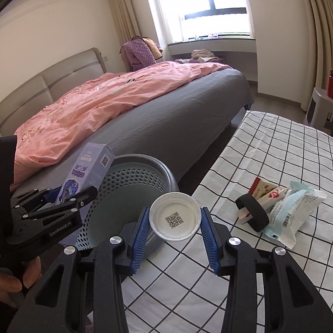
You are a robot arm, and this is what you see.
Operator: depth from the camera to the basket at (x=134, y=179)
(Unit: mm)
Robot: 410 mm
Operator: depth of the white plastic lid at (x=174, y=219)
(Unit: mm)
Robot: 121 mm
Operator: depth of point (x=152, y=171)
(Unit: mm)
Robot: 353 mm
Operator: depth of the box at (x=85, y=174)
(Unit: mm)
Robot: 190 mm
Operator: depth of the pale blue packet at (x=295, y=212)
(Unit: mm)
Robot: 151 mm
